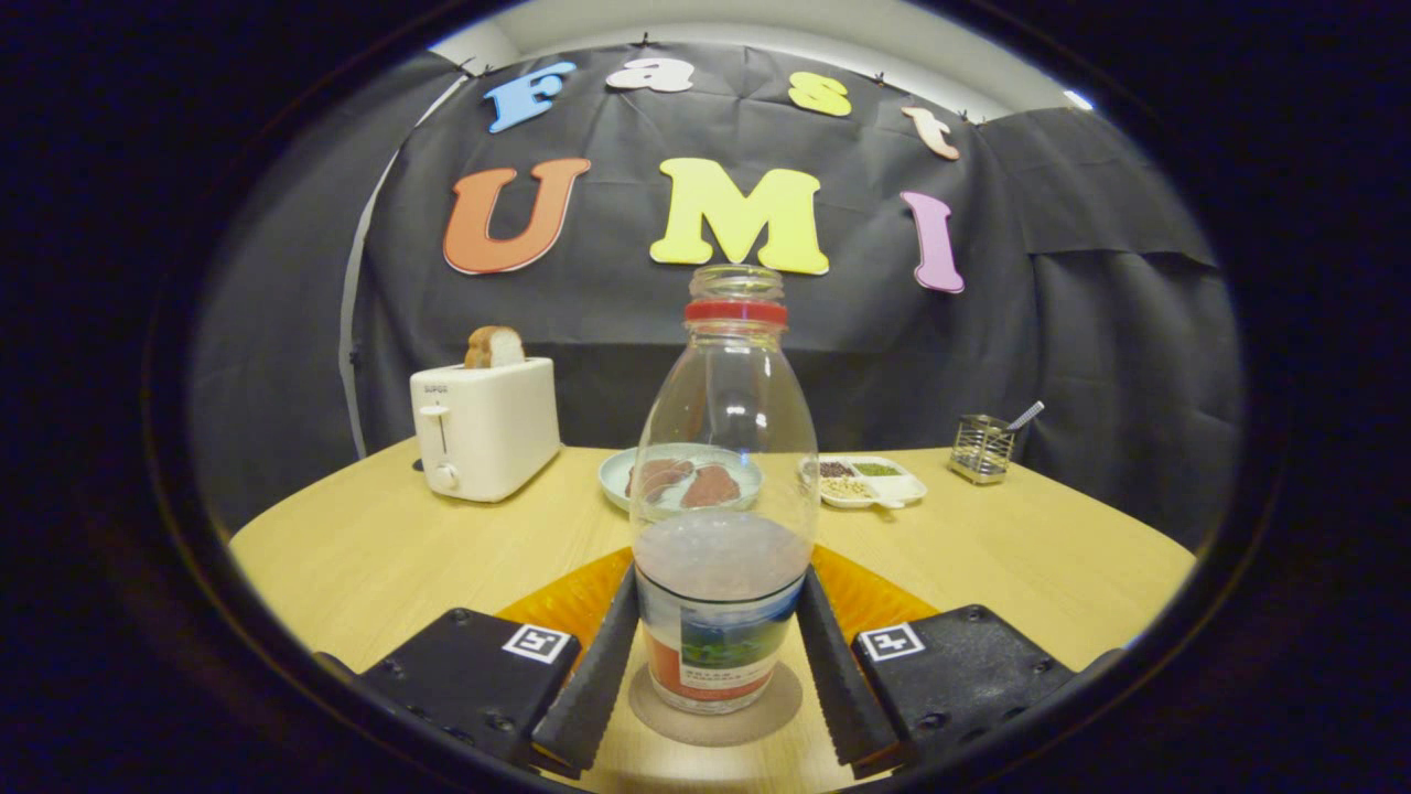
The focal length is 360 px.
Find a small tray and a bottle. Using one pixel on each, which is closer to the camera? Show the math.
Small tray: at (894, 489), depth ~ 41.4 cm
Bottle: at (722, 489), depth ~ 9.3 cm
Comparison: 9.3 < 41.4
Answer: bottle
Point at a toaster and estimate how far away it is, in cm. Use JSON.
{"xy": [482, 409], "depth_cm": 31.2}
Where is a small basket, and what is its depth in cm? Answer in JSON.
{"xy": [982, 448], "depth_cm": 45.2}
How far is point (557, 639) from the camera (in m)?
0.067
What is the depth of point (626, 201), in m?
0.560
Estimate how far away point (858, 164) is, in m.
0.622
